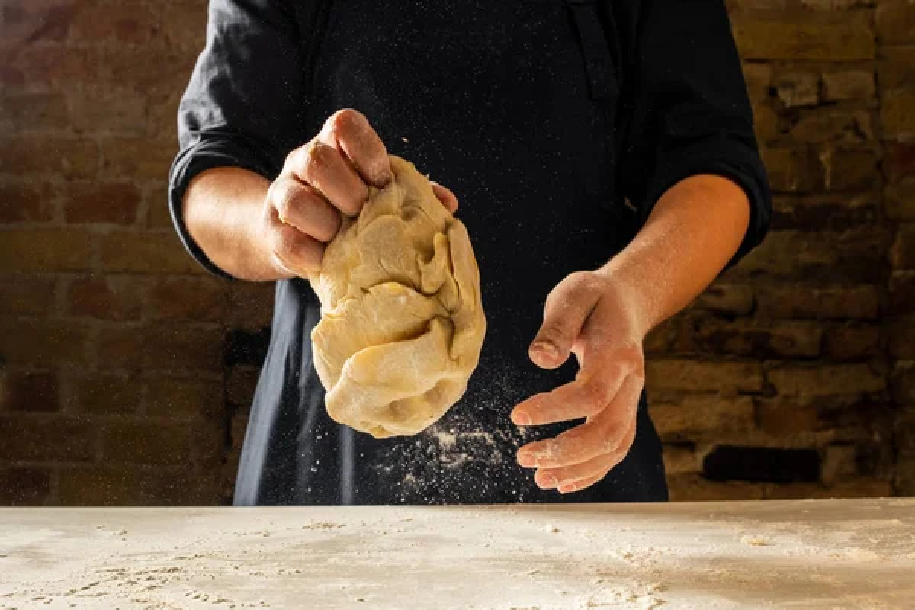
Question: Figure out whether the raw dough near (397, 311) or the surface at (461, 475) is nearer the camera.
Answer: The raw dough near (397, 311).

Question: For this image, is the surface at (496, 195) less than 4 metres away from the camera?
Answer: Yep.

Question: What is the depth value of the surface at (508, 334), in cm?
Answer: 143.4 centimetres.

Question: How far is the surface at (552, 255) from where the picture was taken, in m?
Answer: 1.461 metres.

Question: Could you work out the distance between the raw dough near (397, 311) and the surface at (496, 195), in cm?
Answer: 33.2 centimetres.

